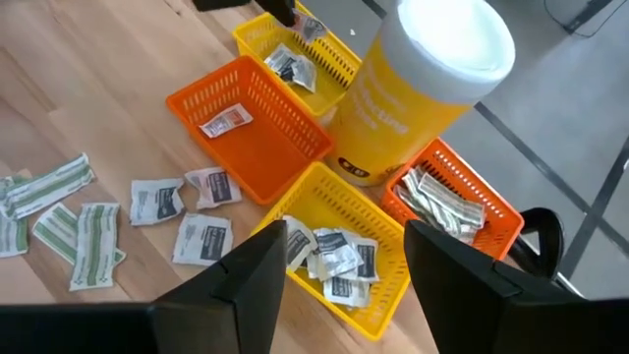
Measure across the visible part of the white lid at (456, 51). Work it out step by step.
Physical span: about 10.2 cm
Edge pixels: (385, 51), (514, 51)
Span in pixels = 514 - 385 = 129 px
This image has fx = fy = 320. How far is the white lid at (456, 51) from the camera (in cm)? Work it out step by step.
Distance = focal length * physical span / span in pixels = 320 * 10.2 / 129 = 25.3 cm
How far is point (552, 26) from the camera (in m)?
2.36
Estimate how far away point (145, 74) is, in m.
0.39
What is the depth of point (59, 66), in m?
0.37
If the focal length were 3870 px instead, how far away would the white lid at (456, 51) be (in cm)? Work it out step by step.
Distance = focal length * physical span / span in pixels = 3870 * 10.2 / 129 = 306.0 cm
